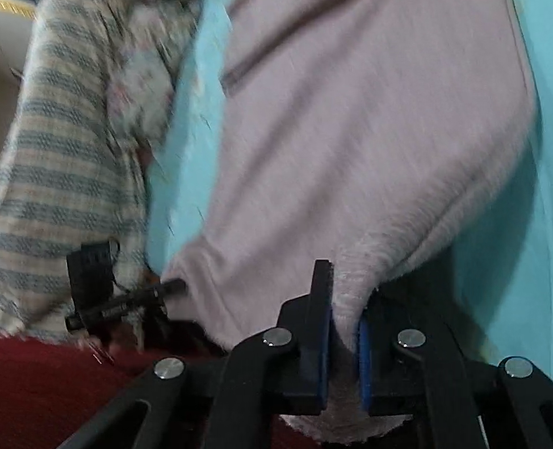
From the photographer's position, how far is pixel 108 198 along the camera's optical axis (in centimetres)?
80.5

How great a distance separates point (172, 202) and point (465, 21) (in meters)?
0.634

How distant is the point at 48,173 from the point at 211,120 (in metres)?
0.450

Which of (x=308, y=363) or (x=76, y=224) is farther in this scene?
(x=76, y=224)

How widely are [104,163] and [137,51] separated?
0.297 metres

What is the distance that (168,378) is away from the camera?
0.249 feet

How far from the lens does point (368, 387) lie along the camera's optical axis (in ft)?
0.243

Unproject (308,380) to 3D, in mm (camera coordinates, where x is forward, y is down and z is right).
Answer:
(76, 37, 6)

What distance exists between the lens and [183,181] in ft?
2.163

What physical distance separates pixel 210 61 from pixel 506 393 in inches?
27.76

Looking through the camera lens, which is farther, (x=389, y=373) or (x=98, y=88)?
(x=98, y=88)

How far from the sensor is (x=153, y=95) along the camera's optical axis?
2.681 ft

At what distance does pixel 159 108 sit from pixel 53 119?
11.13 inches

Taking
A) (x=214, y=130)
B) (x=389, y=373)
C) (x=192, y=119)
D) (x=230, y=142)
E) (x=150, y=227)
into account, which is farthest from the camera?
(x=150, y=227)

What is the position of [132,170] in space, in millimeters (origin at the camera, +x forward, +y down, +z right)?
(872, -130, -388)

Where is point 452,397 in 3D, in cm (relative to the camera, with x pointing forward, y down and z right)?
(6.1, 3.8, 3.5)

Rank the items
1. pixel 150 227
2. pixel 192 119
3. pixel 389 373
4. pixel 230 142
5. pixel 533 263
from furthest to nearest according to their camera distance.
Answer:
pixel 150 227, pixel 192 119, pixel 230 142, pixel 533 263, pixel 389 373

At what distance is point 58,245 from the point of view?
71.6cm

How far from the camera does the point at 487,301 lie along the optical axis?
14.9 centimetres

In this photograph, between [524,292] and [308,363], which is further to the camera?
[524,292]

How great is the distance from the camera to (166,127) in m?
0.861

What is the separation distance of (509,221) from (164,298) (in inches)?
13.63

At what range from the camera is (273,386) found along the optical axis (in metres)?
0.076
